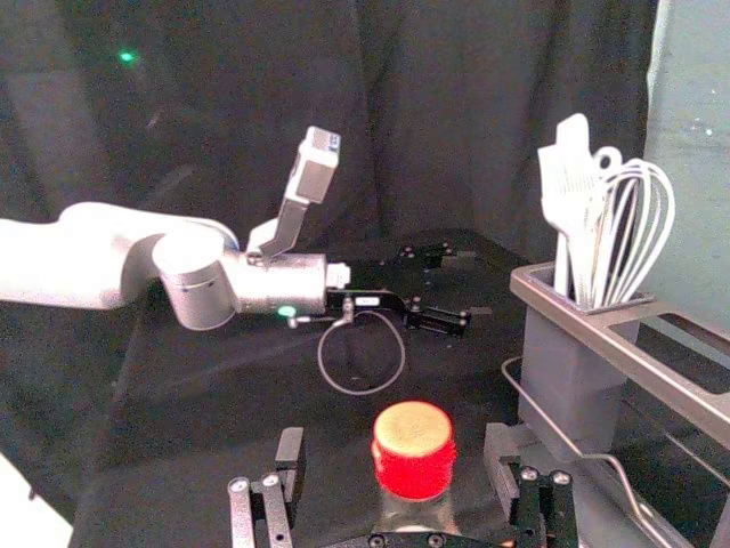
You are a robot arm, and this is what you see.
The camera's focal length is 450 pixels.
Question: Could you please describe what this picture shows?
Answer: A gripper's two jaws are on either side of a bottle or jar with a bright lid, with a robot arm on the left, a rack holding kitchen utensils on the right, and a dark curtain behind.

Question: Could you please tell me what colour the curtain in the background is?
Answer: The curtain in the background is black.

Question: Give me the range from the camera to point (267, 367). Answer in a sentence.
Answer: Measured from the camera, point (267, 367) is 49.8 cm away.

Question: what is distance of the red cap @ (413, 451) to the camera
Answer in a sentence.
Answer: The red cap @ (413, 451) lies at roughly 15.7 cm from the camera.

Question: What is the depth value of point (23, 89)? Answer in a sentence.
Answer: The depth of point (23, 89) is 64.9 cm.

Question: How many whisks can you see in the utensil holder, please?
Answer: There is one whisk in the utensil holder.

